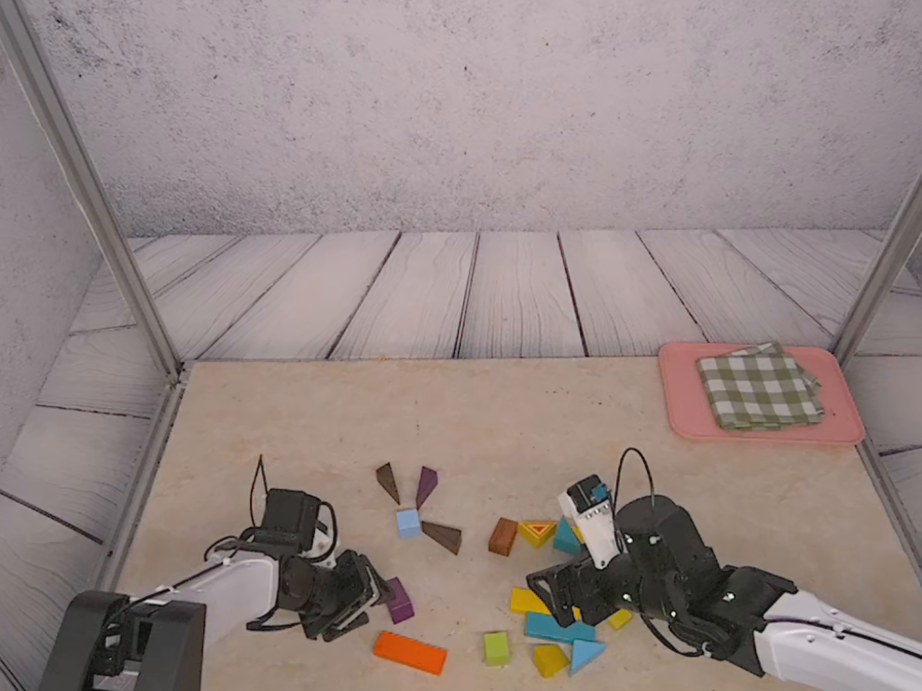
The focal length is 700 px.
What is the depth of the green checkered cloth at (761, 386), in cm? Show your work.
True span ≈ 19.1 cm
Endpoints: (706, 394), (816, 379)
Span in pixels = √((816 − 706)² + (394 − 379)²) = 111 px
Depth = focal length × true span ÷ span in pixels = 700 × 19.1 ÷ 111 = 120.5 cm
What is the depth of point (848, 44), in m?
0.877
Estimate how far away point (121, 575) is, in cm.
99.5
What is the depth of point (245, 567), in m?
0.641
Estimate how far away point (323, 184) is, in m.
1.020
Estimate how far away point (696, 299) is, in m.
1.182
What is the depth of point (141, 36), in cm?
86.5
